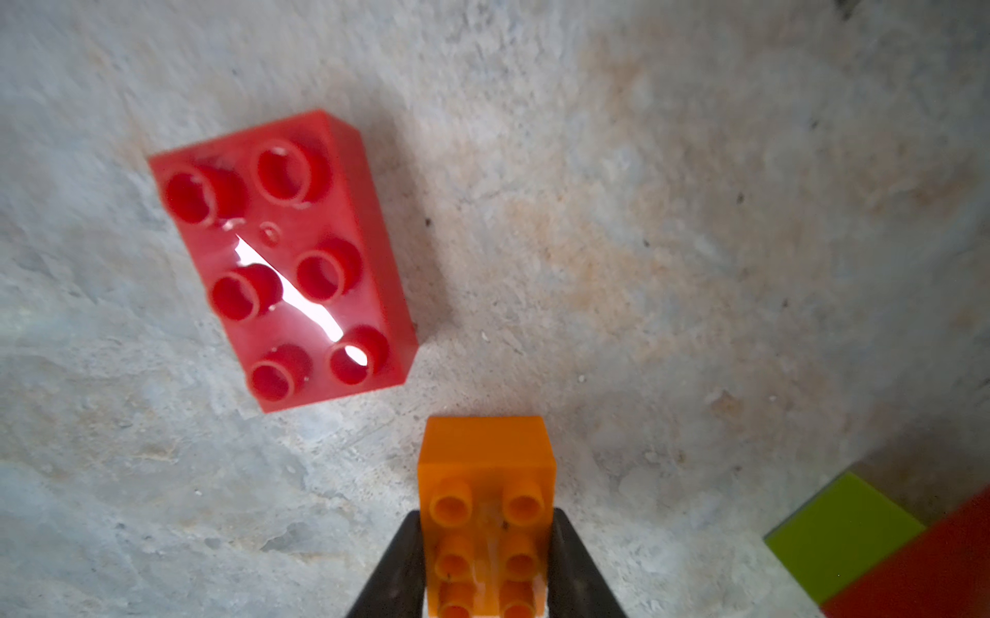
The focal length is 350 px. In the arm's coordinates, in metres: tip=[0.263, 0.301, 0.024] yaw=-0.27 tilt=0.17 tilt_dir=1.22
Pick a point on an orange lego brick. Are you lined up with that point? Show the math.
Orange lego brick: pixel (484, 470)
Where the gripper would land: (483, 524)
Gap right in the image ~ 0.001 m
Gap up in the image ~ 0.024 m
Image right, in the arm's axes = (cos(yaw), sin(yaw)) = (cos(-0.27), sin(-0.27)) = (0.964, -0.267)
Image up, in the arm's axes = (-sin(yaw), cos(yaw)) = (0.267, 0.964)
Move = gap right * image right + gap up * image up = 0.001 * (0.964, -0.267) + 0.024 * (0.267, 0.964) = (0.007, 0.023) m
New position = tip + move = (0.263, 0.301) + (0.007, 0.023) = (0.270, 0.324) m
Distance to move = sqrt(0.007**2 + 0.023**2) = 0.024 m
Lined up (within 0.02 m)? 0.024 >= 0.02, so no
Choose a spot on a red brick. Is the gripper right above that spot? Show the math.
Red brick: pixel (284, 262)
Where the gripper would land: (483, 524)
Gap right in the image ~ -0.036 m
Gap up in the image ~ 0.068 m
Image right, in the arm's axes = (cos(yaw), sin(yaw)) = (cos(-0.27), sin(-0.27)) = (0.964, -0.267)
Image up, in the arm's axes = (-sin(yaw), cos(yaw)) = (0.267, 0.964)
Move = gap right * image right + gap up * image up = -0.036 * (0.964, -0.267) + 0.068 * (0.267, 0.964) = (-0.017, 0.075) m
New position = tip + move = (0.263, 0.301) + (-0.017, 0.075) = (0.246, 0.376) m
Distance to move = sqrt((-0.017)**2 + 0.075**2) = 0.077 m
Lined up (within 0.02 m)? 0.077 >= 0.02, so no
